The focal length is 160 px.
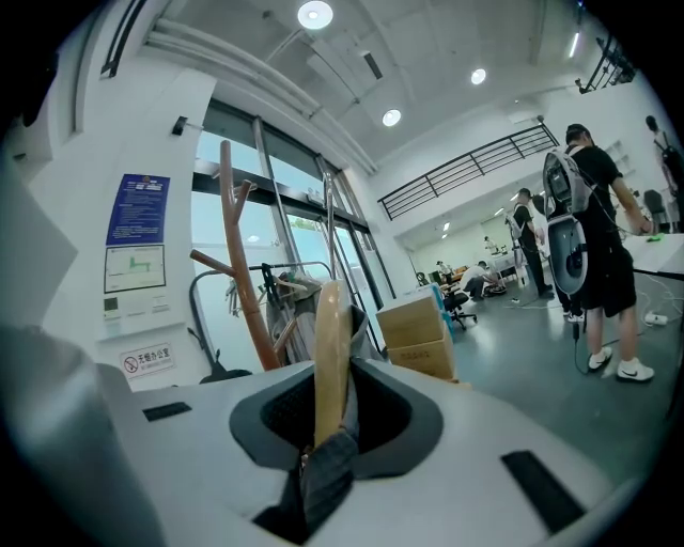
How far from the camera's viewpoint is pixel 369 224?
3875 millimetres

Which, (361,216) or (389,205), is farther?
(389,205)

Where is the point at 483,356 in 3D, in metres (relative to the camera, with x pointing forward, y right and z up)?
(1.356, 1.586, -0.886)

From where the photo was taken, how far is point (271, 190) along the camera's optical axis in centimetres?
161.2

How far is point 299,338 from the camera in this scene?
3.284 feet

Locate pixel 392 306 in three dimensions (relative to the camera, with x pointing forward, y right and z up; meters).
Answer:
(1.041, 0.339, -0.193)

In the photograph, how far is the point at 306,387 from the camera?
0.073 metres

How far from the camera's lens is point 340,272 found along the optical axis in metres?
2.214

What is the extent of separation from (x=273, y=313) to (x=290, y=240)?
853mm

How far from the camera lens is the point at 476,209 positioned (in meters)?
3.735

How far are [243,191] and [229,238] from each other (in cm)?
9.9

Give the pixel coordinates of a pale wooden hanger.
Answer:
(329, 354)

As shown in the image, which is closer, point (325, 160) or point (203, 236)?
point (203, 236)

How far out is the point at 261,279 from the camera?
1049mm

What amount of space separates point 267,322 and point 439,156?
5583 millimetres

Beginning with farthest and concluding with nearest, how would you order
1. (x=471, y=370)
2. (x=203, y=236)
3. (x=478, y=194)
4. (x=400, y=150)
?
(x=400, y=150) → (x=478, y=194) → (x=471, y=370) → (x=203, y=236)

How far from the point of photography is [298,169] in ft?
8.573

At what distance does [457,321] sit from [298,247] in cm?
285.5
